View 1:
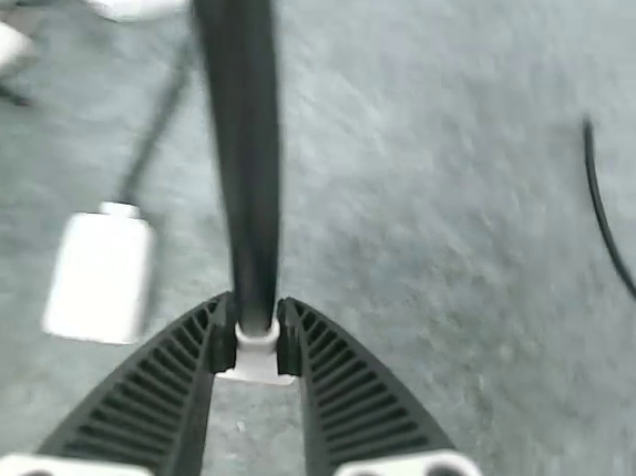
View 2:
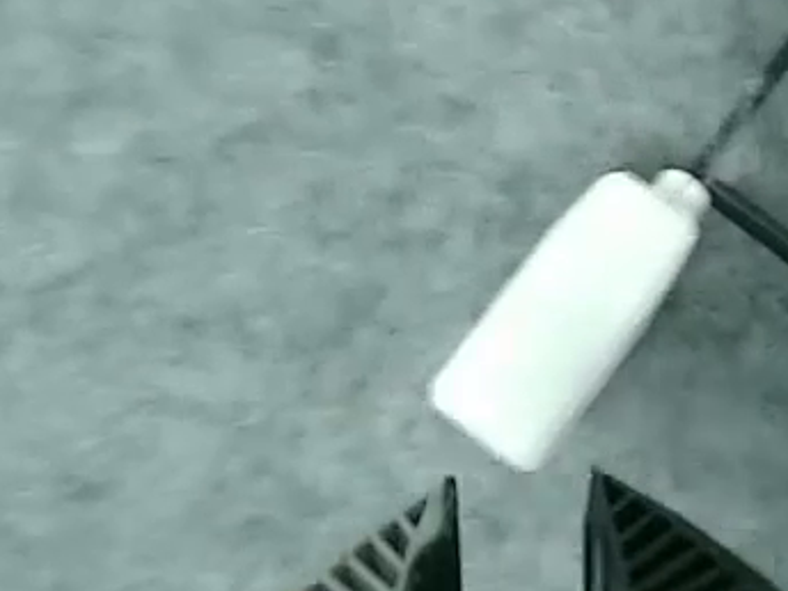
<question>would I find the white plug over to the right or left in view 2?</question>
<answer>right</answer>
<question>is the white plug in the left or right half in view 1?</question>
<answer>left</answer>
